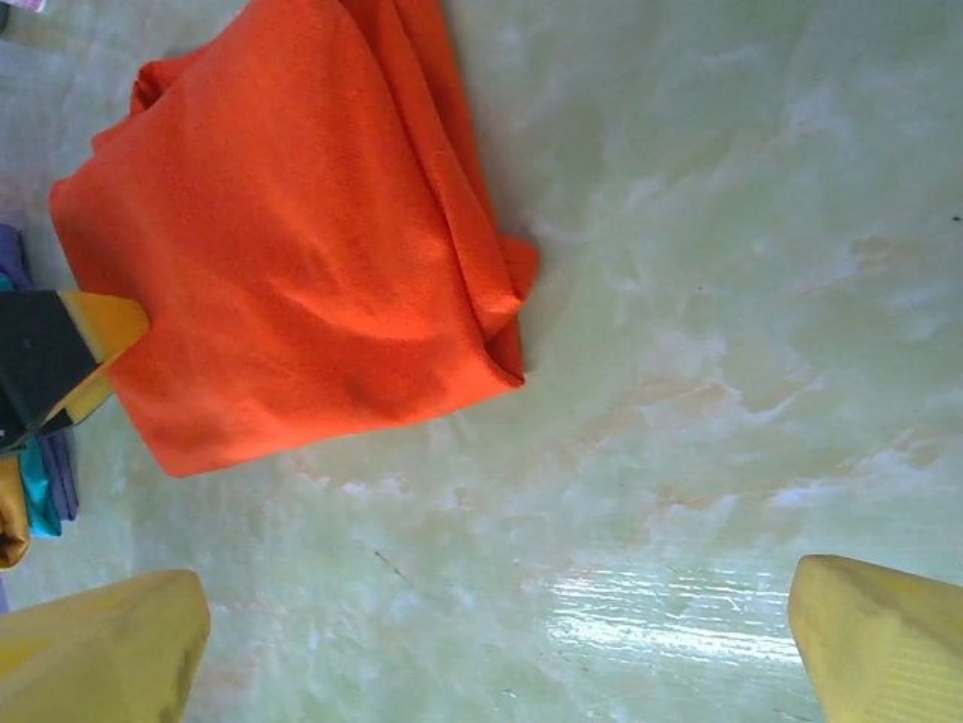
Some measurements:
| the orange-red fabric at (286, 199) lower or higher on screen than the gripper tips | higher |
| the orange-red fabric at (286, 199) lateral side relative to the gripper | left |
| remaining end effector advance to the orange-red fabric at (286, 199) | 152 mm |
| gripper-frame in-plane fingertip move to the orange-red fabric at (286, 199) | 75 mm to the left, then 36 mm up |
